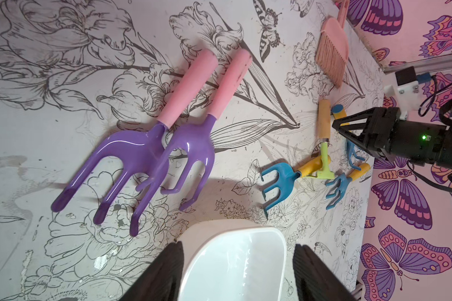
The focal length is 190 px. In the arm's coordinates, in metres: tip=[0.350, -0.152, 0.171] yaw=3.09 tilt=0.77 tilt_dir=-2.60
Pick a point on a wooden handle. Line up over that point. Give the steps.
Wooden handle: at (323, 112)
Spot straight below the gripper: (157, 189)
Error right in the image: about 0.329 m
Error up in the image: about 0.100 m
Image right, in the arm's axes = (cos(yaw), sin(yaw)) = (cos(3.09), sin(3.09)) = (-0.999, 0.052)
Image up, in the arm's axes = (-sin(yaw), cos(yaw)) = (-0.052, -0.999)
Move = error right * image right + error up * image up = 0.329 * (-0.999, 0.052) + 0.100 * (-0.052, -0.999) = (-0.334, -0.083) m
Target = tip + move = (0.350, -0.152) + (-0.334, -0.083) = (0.016, -0.235) m
Length of the move = sqrt((-0.334)^2 + (-0.083)^2) = 0.344 m
Lined up to begin with (within 0.02 m)? 0.344 >= 0.02, so no
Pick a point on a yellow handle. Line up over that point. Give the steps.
Yellow handle: at (314, 164)
Spot straight below the gripper: (157, 189)
Error right in the image: about 0.299 m
Error up in the image: about -0.001 m
Image right, in the arm's axes = (cos(yaw), sin(yaw)) = (cos(3.09), sin(3.09)) = (-0.999, 0.052)
Image up, in the arm's axes = (-sin(yaw), cos(yaw)) = (-0.052, -0.999)
Move = error right * image right + error up * image up = 0.299 * (-0.999, 0.052) + (-0.001) * (-0.052, -0.999) = (-0.299, 0.017) m
Target = tip + move = (0.350, -0.152) + (-0.299, 0.017) = (0.051, -0.135) m
Length of the move = sqrt((-0.299)^2 + 0.017^2) = 0.299 m
Lined up to begin with (within 0.02 m)? 0.299 >= 0.02, so no
